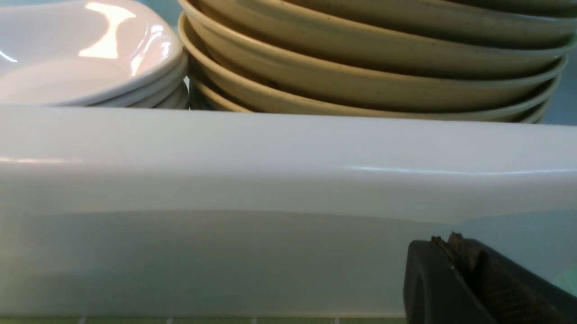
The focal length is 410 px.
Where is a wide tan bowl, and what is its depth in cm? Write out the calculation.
Pixel: (319, 35)
Edges: (218, 21), (550, 63)
Apparent size = √((550 - 218)² + (63 - 21)²) = 335 px
Physical size ≈ 16.2 cm
Distance = focal length × physical size / apparent size = 410 × 16.2 / 335 = 19.8 cm
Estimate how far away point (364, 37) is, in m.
0.178
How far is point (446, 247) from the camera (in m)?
0.108
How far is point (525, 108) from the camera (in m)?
0.204
